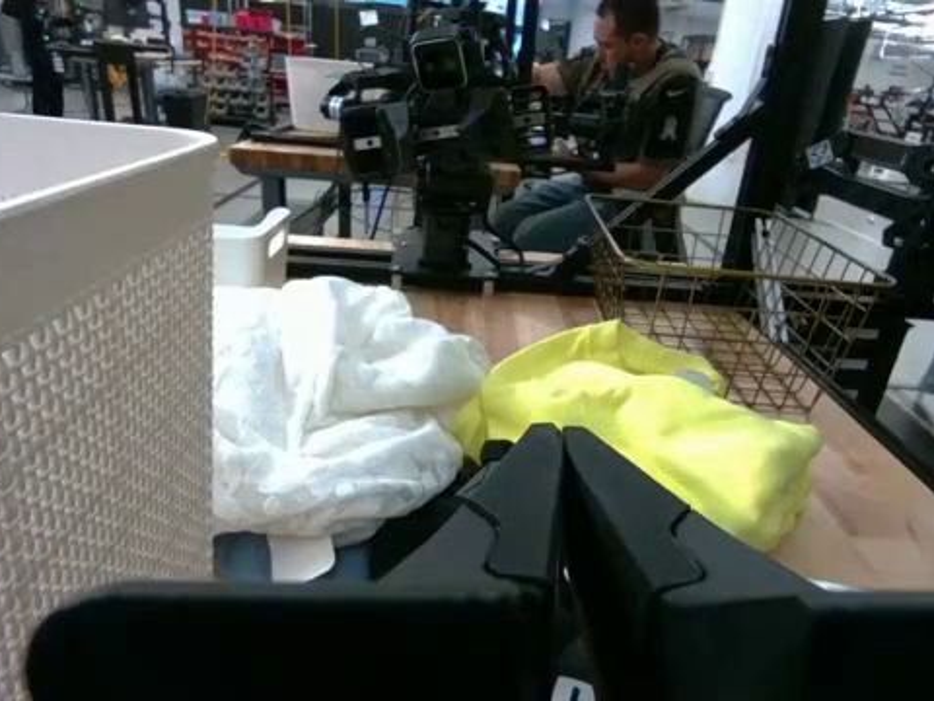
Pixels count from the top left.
Query: Is the big white cloth seen at 341,372 left or right of the robot hand? Answer in JSON.
Result: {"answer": "left"}
Query: sideways move needed to align with the yellow cloth seen at 592,380? (in cm) Answer in JSON. Use signs: + is right.
Result: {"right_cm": 4.7}
